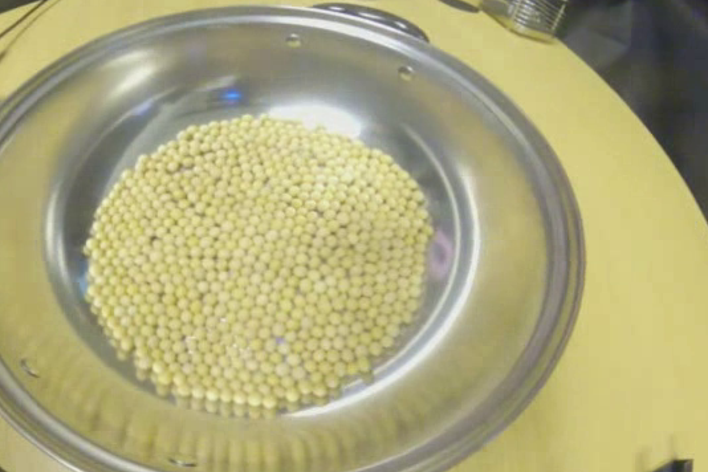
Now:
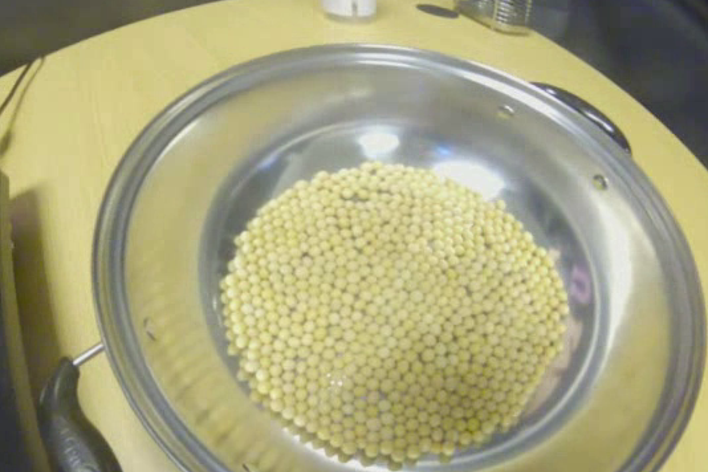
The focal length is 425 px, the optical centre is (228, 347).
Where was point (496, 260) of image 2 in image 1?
[350, 206]
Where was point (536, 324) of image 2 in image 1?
[371, 274]
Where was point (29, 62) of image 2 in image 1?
out of view
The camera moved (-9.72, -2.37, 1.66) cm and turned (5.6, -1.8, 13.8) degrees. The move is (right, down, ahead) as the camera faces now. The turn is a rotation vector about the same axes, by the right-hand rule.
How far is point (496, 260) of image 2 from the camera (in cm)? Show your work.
Same point in image 1: (350, 206)
Lens distortion: too large to triangulate
Estimated depth ≈ 19.8 cm
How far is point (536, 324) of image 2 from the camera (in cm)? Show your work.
Same point in image 1: (371, 274)
Lens distortion: too large to triangulate
Estimated depth ≈ 18.4 cm
